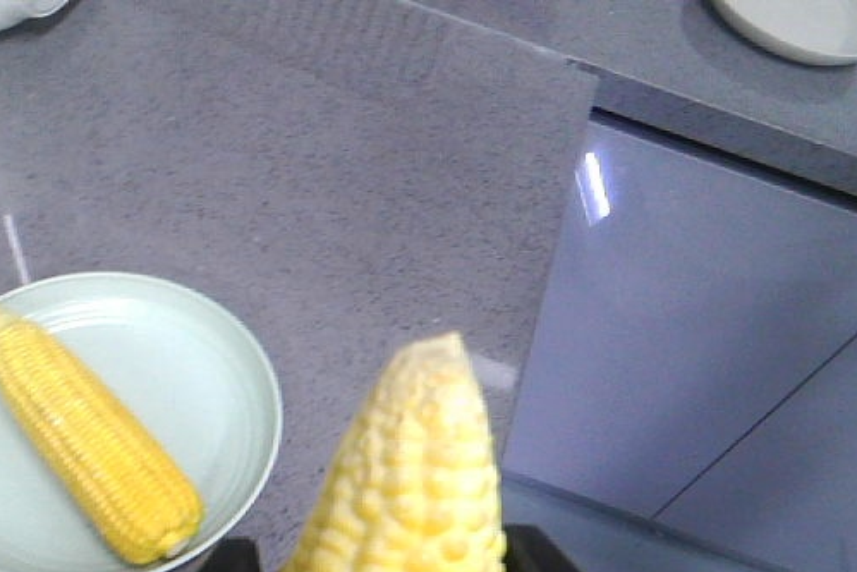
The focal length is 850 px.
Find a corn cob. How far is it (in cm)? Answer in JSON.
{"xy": [129, 488], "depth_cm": 41.7}
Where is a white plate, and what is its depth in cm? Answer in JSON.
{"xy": [820, 33], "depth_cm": 88.6}
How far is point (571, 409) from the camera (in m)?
1.215
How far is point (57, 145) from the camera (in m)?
0.606
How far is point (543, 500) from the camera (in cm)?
146.3
